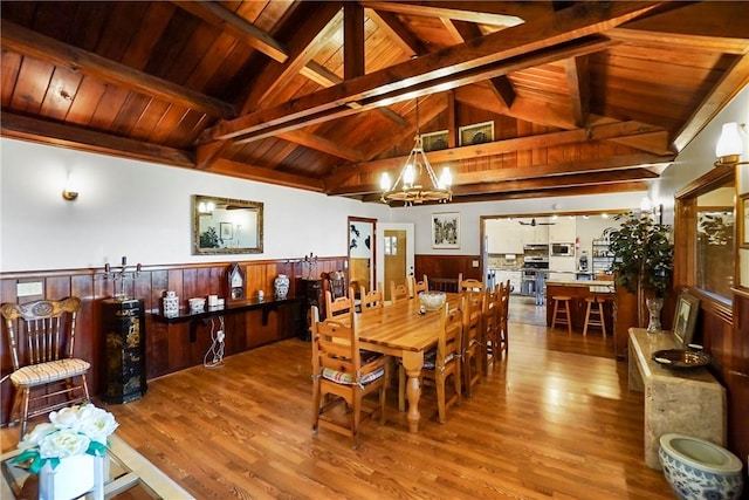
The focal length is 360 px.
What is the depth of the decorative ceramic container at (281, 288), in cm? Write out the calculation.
Endpoints: (281, 273), (281, 299)
Physical size ≈ 39.0 cm
Apparent size = 299 − 273 = 26 px
Distance from the camera = focal length × physical size ÷ apparent size = 360 × 39.0 ÷ 26 = 540.0 cm
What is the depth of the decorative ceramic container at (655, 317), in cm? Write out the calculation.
Endpoints: (654, 297), (654, 333)
Physical size ≈ 33.4 cm
Apparent size = 333 − 297 = 36 px
Distance from the camera = focal length × physical size ÷ apparent size = 360 × 33.4 ÷ 36 = 334.0 cm
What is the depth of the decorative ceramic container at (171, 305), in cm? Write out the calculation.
Endpoints: (169, 290), (171, 318)
Physical size ≈ 30.6 cm
Apparent size = √((171 − 169)² + (318 − 290)²) = 28 px
Distance from the camera = focal length × physical size ÷ apparent size = 360 × 30.6 ÷ 28 = 393.4 cm
